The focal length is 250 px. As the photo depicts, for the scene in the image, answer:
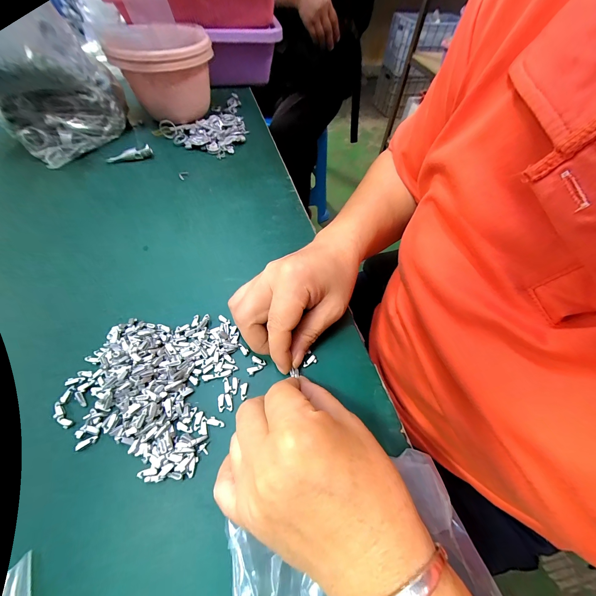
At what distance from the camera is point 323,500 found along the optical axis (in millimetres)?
110

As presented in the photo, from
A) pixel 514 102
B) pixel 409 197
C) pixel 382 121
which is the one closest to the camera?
pixel 514 102

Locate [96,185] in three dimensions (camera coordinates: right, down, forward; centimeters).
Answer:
(-27.7, -15.5, 35.0)

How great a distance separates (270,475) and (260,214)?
279 mm

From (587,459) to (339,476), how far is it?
0.103m

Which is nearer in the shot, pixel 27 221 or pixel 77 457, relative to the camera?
pixel 77 457

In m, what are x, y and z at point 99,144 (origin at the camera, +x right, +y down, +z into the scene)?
(-0.310, -0.240, 0.398)

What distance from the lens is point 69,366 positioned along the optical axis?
0.672 feet

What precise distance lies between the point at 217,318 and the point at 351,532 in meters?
0.177

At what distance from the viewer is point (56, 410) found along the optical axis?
0.185 metres

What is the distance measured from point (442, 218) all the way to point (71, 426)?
304mm

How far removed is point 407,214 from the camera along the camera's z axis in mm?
274

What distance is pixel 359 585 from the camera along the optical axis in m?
0.103

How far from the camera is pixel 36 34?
0.991 ft

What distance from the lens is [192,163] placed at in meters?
0.385

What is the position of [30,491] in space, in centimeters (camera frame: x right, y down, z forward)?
(-17.2, 12.5, 16.4)

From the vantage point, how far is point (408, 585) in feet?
0.327

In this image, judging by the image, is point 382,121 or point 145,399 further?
point 382,121

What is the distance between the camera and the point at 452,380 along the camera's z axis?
6.93 inches

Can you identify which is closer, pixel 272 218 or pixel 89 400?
pixel 89 400

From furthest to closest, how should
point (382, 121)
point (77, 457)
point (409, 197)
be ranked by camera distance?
1. point (382, 121)
2. point (409, 197)
3. point (77, 457)

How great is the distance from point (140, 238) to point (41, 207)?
0.156 m

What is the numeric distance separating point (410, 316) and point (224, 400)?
0.167 meters
